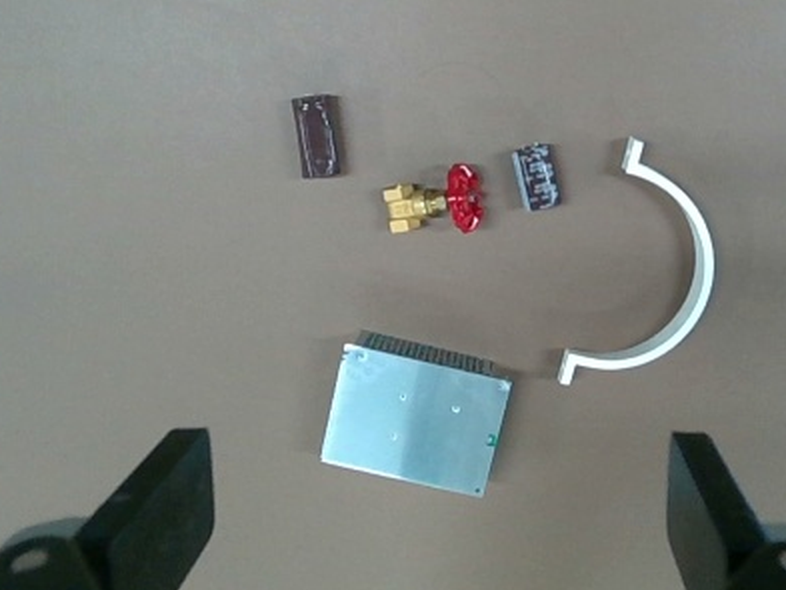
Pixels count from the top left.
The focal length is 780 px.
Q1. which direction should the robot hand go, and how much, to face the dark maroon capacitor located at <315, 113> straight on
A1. Left 0.120 meters / up 0.077 meters

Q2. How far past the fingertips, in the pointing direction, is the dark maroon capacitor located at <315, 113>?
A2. 0.422 meters

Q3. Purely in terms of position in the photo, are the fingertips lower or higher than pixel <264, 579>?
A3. Higher

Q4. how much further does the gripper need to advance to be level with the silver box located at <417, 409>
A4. 0.415 meters

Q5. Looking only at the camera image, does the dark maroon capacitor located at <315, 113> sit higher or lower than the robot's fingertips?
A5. Higher

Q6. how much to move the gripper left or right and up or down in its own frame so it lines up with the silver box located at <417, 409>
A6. Left 0.045 meters / down 0.147 meters

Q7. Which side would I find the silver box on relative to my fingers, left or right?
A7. Left

